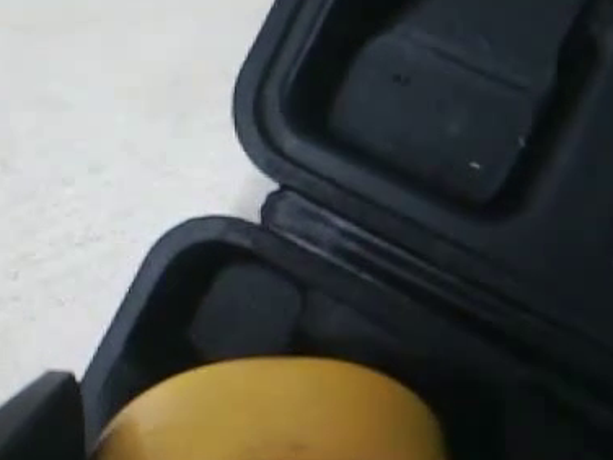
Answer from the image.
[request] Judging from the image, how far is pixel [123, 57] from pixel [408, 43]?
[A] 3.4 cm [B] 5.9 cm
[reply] B
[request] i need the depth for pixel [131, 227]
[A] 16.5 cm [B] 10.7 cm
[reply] A
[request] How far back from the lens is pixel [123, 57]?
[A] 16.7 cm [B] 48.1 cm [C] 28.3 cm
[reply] A
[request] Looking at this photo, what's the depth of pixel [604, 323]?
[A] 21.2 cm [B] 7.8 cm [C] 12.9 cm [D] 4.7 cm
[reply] C
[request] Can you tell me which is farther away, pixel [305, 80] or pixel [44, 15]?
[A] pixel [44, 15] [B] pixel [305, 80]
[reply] A
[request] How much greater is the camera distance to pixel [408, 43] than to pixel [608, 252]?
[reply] 2.0 cm
